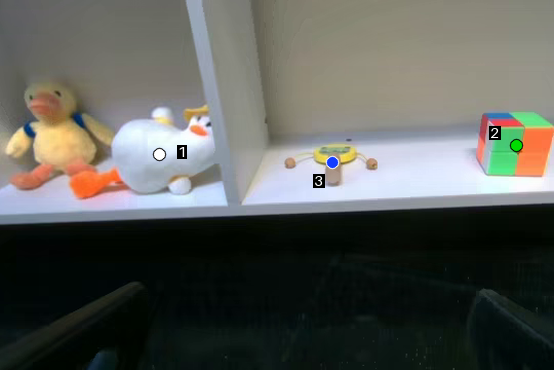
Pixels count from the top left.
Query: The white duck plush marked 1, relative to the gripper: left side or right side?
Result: I'm going with left.
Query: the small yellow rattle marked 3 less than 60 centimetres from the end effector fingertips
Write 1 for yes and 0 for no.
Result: 1
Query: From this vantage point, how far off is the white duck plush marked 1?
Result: Roughly 33 centimetres from the viewpoint.
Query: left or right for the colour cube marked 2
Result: Right, as far as I can tell.
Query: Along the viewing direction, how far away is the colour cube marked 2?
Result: Roughly 31 centimetres from the viewpoint.
